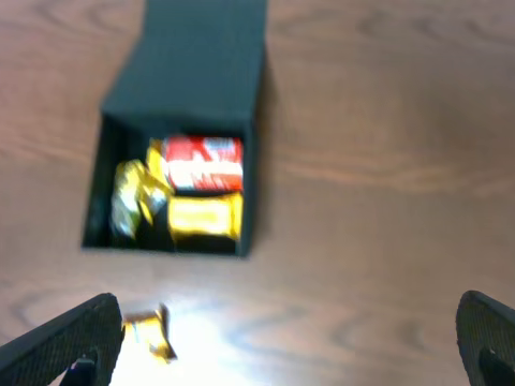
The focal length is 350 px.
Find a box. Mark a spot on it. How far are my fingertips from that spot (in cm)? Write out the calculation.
Where the fingertips would meet: at (282, 319), depth ≈ 9.5 cm
Box: at (185, 89), depth ≈ 47.2 cm
Ahead = object depth - fingertip depth = 47.2 - 9.5 = 37.7 cm
Right of the fingertips ≈ -13.3 cm
Down from the fingertips ≈ -17.3 cm
Straight-line distance = √(ahead² + right² + down²) = √(37.7² + (-13.3)² + (-17.3)²) = 43.6 cm
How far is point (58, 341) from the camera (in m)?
0.070
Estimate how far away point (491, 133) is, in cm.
51.9
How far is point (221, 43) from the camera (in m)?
0.542
